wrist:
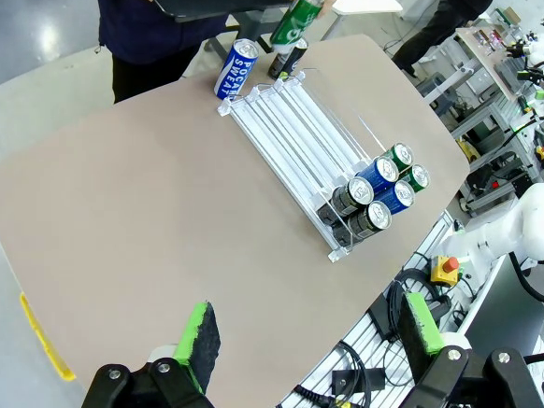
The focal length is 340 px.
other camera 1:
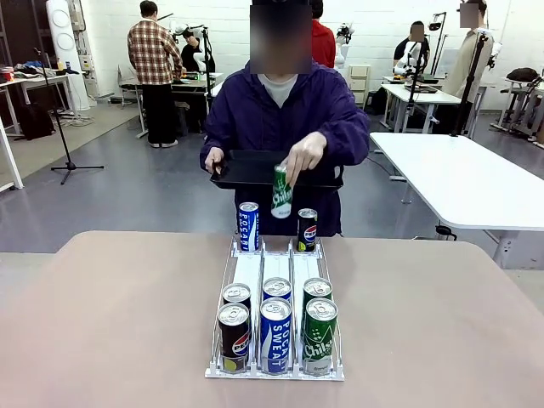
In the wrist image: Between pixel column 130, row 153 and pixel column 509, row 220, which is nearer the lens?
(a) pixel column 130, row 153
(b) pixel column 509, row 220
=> (a)
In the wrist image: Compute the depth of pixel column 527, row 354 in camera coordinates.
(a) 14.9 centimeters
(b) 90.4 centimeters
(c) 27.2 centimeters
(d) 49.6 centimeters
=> (b)
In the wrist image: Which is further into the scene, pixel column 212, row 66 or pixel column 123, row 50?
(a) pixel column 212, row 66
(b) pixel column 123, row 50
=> (a)
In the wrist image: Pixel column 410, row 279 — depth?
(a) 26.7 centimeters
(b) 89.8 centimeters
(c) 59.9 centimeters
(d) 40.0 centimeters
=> (b)
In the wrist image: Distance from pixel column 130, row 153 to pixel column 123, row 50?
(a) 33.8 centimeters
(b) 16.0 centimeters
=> (a)
